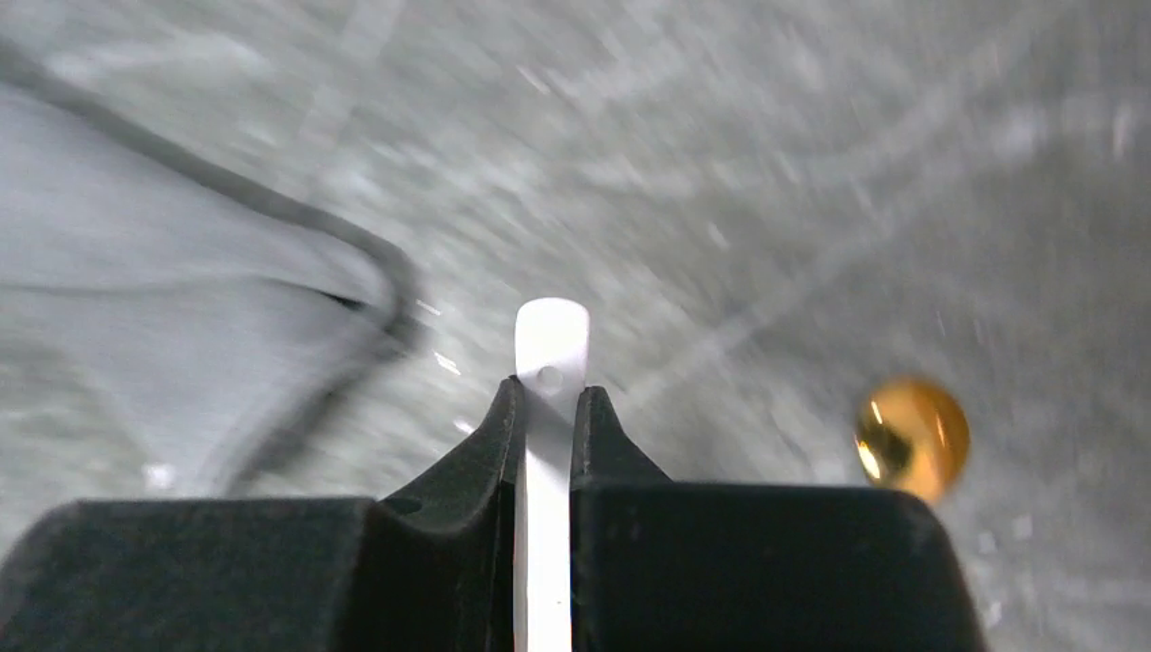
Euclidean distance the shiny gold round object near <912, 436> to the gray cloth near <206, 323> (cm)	28.2
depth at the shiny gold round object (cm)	22.3
